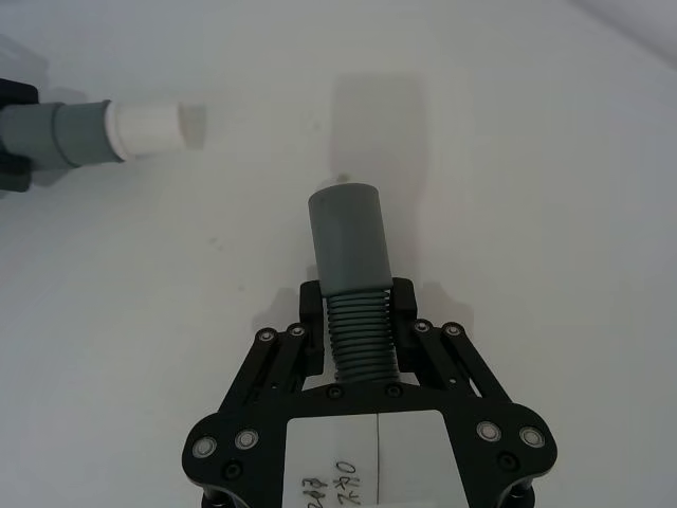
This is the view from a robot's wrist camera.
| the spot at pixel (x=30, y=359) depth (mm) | 170 |
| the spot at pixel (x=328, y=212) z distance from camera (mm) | 166 |
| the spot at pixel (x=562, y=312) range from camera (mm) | 172 |
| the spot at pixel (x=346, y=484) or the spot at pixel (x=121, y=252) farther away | spot at pixel (x=121, y=252) |
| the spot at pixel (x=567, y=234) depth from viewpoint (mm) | 183 |
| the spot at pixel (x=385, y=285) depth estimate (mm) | 162 |
